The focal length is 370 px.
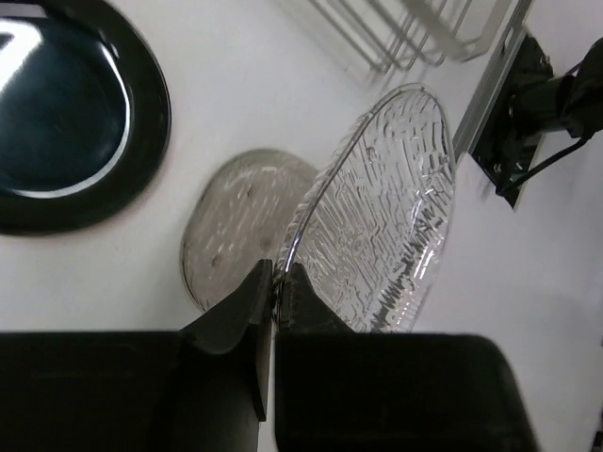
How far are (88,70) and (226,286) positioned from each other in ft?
0.578

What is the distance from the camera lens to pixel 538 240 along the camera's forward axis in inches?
20.66

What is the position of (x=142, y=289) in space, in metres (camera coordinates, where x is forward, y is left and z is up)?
(0.266, 0.109, -0.043)

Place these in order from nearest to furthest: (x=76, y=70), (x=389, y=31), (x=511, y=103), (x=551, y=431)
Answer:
(x=76, y=70), (x=389, y=31), (x=511, y=103), (x=551, y=431)

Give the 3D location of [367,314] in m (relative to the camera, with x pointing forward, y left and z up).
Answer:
(0.214, -0.042, -0.049)

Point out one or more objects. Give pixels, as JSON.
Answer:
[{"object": "clear ribbed plate", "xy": [377, 217]}]

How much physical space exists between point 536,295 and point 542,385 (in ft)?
0.491

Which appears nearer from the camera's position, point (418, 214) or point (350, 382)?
point (350, 382)

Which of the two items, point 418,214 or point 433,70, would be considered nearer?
point 418,214

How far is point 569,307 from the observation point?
23.17 inches

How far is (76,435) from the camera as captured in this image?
1.16 inches

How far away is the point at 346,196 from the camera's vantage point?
0.184m

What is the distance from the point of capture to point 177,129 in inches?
10.65

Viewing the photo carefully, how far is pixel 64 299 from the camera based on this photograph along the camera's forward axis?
24.1 centimetres

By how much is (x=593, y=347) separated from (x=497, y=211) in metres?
0.393

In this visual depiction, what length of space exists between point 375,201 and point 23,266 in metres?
0.219

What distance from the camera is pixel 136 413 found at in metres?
0.033

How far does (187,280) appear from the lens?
0.280 meters
